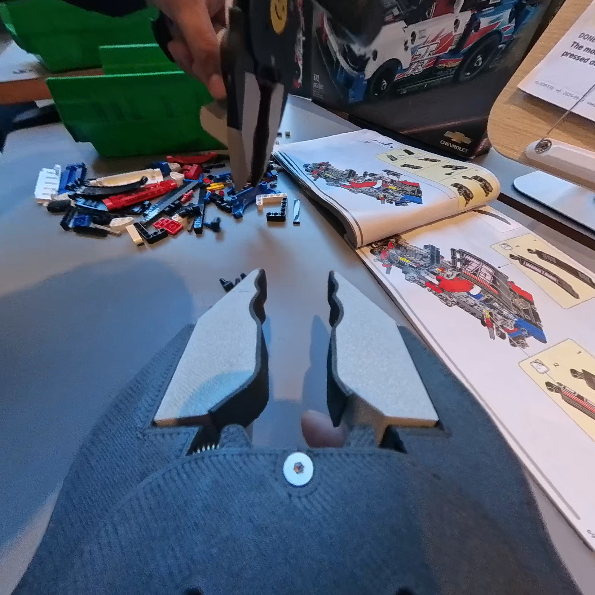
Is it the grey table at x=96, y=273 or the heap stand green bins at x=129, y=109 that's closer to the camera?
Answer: Closer: the grey table
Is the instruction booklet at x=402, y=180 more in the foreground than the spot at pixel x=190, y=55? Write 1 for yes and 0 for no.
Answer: 0
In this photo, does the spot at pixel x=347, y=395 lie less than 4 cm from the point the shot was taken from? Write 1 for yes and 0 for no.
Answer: 0
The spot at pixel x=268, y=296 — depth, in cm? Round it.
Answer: The depth is 23 cm.
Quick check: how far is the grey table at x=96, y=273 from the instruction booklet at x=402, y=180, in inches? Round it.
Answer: Roughly 14 in.
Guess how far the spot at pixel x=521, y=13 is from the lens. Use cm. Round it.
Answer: Close to 28 cm.
